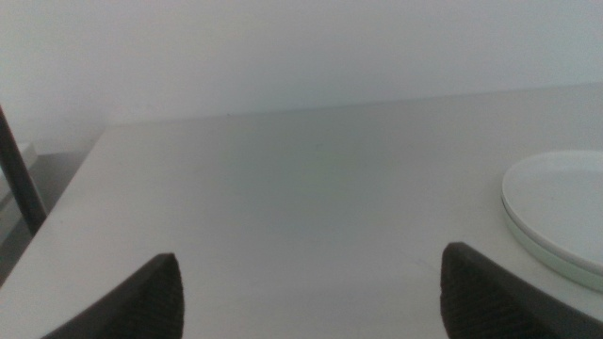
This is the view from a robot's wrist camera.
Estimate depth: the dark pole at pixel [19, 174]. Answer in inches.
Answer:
15.5 inches
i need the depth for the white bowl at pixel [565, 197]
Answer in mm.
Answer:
421 millimeters
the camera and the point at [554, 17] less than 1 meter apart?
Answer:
Yes
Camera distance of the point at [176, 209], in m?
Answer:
0.439 meters
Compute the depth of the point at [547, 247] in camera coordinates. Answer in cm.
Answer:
33.0 centimeters
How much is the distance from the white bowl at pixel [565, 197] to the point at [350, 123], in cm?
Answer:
28.5 centimeters
